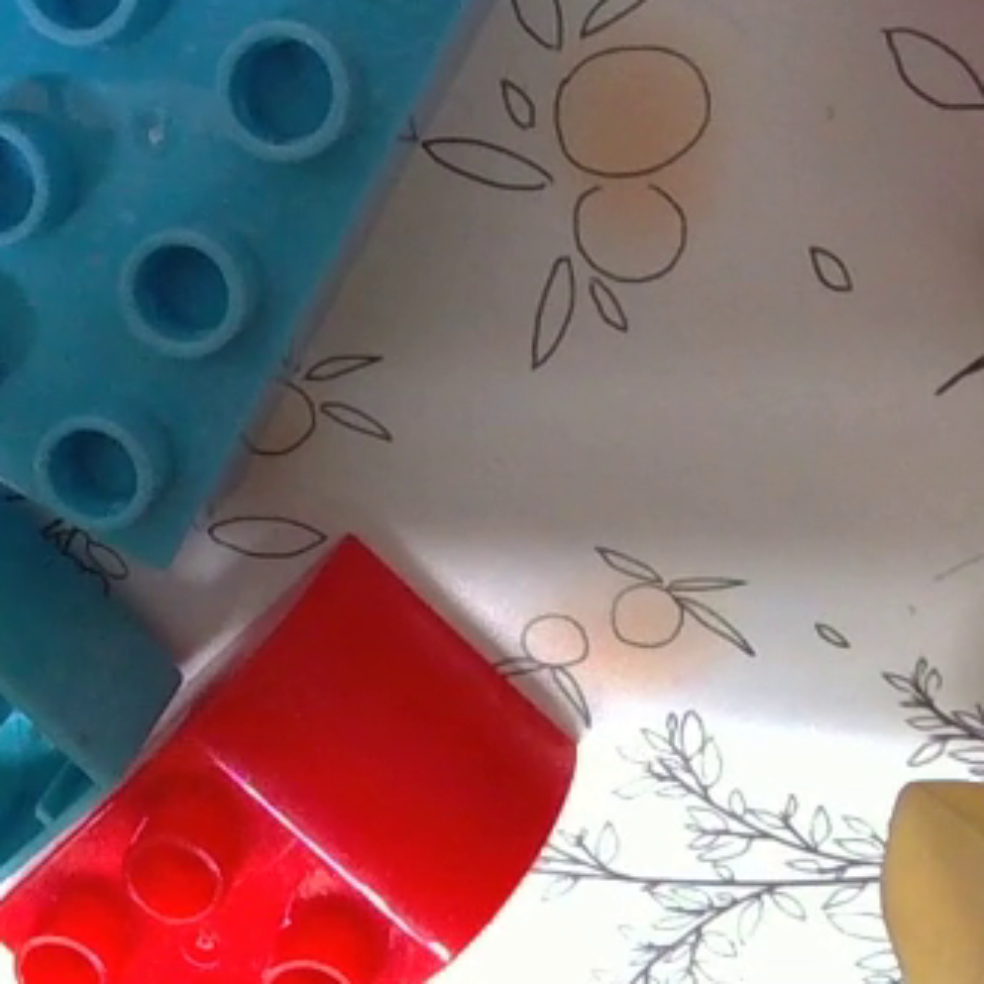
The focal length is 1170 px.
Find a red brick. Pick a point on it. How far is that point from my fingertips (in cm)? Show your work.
Where the fingertips would meet: at (410, 842), depth ≈ 9.3 cm
Red brick: at (283, 863), depth ≈ 10.2 cm
Ahead = object depth - fingertip depth = 10.2 - 9.3 = 0.9 cm
Right of the fingertips ≈ -1.1 cm
Down from the fingertips ≈ 0.5 cm
Distance = √(ahead² + right² + down²) = √(0.9² + (-1.1)² + 0.5²) = 1.5 cm
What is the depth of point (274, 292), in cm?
8.7
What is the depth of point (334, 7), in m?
0.080
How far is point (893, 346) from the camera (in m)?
0.099
